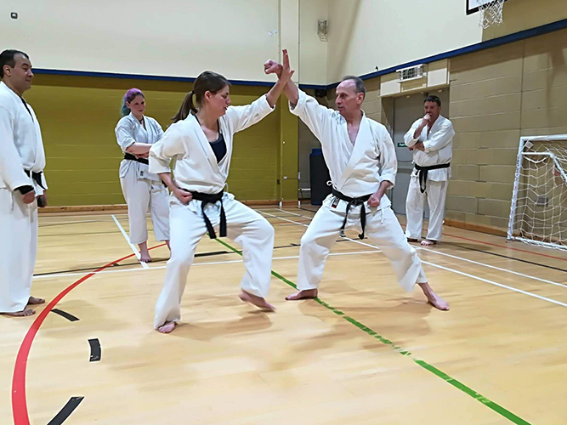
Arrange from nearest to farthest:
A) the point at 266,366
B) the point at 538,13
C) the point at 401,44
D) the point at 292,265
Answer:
the point at 266,366
the point at 292,265
the point at 538,13
the point at 401,44

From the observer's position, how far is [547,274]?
4128 millimetres

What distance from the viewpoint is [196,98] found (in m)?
2.84

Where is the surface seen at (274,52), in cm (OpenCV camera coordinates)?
(-20, -338, 1012)

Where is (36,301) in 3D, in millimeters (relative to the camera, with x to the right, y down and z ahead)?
(-1693, 608, 3257)

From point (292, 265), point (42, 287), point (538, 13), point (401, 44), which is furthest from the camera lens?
point (401, 44)

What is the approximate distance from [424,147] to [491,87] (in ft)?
5.80

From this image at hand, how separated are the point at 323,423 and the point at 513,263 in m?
3.47

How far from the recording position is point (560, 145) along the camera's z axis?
5571mm

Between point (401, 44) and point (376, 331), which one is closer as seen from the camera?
point (376, 331)

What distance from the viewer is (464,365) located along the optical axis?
2.28 meters

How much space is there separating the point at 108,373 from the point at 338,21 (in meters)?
9.39

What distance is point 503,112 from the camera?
631cm

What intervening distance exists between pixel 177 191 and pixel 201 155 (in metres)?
0.26

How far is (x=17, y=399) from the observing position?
1925mm

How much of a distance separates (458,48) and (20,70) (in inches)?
233

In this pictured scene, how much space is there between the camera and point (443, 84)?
23.9 ft

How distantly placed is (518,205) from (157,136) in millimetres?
4485

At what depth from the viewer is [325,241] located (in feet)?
10.4

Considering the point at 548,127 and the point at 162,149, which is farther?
the point at 548,127

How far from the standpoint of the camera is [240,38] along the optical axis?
9.81m

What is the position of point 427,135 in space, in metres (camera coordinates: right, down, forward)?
(1.70, -0.91, 5.70)

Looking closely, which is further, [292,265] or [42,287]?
[292,265]
